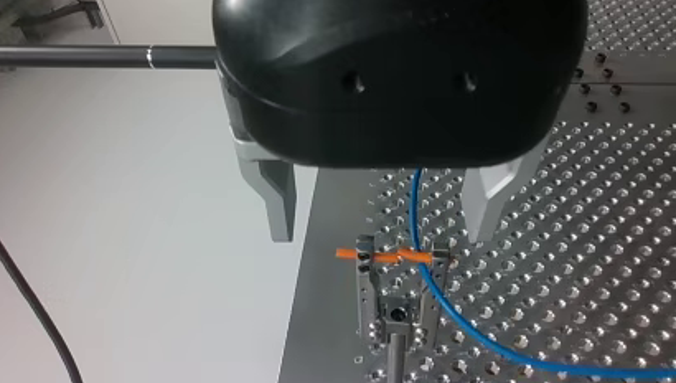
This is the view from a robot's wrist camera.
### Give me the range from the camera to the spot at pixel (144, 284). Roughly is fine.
49 in.

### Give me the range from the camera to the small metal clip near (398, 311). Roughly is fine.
8 in.

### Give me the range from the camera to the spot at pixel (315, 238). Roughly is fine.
15 in.

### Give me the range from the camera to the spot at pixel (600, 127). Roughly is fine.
18 in.

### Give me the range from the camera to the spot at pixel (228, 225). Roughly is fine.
54 in.

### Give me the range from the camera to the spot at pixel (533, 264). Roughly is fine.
14 in.

